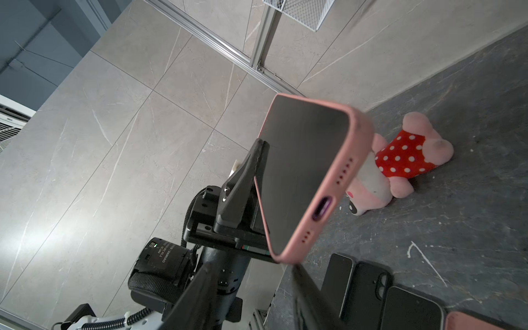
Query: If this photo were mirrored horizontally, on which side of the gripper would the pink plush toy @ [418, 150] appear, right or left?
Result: Left.
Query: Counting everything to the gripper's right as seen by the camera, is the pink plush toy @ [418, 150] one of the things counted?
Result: Yes.
